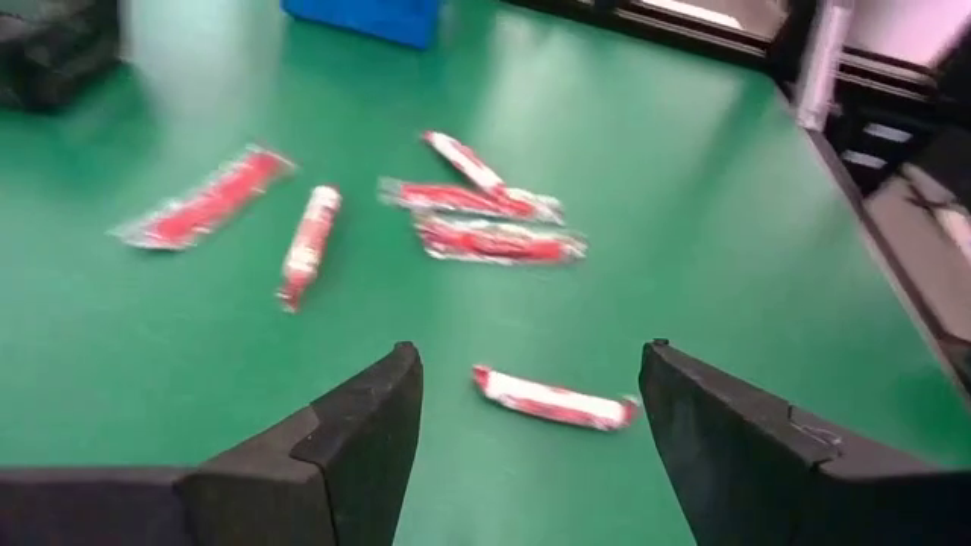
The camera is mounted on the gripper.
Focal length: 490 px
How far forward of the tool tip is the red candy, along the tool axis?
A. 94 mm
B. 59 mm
A
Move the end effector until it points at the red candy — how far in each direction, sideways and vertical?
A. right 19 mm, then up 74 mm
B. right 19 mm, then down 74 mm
B
